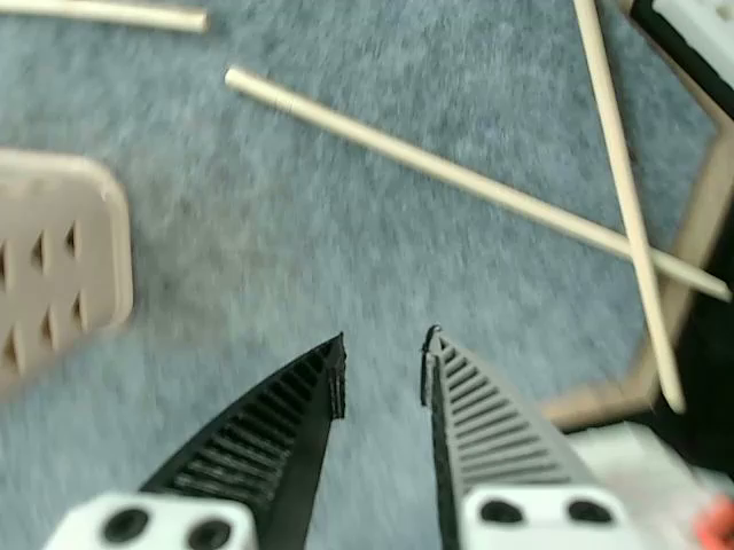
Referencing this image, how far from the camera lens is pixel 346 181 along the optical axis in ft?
0.64

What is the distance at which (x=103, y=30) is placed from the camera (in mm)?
196

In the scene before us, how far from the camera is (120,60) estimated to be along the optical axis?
0.20 metres

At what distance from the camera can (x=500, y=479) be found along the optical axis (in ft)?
0.27

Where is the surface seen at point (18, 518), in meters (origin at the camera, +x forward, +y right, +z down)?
(0.251, -0.168, 0.120)

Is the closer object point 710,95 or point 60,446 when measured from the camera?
point 710,95

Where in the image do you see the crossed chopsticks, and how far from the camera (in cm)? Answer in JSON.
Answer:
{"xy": [459, 172], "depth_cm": 18.7}

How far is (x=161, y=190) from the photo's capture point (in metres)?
0.21

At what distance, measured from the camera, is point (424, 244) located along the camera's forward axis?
19.7cm

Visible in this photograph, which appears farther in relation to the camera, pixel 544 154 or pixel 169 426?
pixel 169 426

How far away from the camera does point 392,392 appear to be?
8.32 inches

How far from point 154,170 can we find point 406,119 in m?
0.10

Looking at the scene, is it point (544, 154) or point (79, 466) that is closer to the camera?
point (544, 154)

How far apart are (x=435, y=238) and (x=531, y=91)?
6.1 centimetres

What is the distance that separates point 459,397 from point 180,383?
0.16 meters

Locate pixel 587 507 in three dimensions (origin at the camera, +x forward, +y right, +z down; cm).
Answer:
(7.6, 3.3, 3.4)

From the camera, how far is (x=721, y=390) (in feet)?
0.63
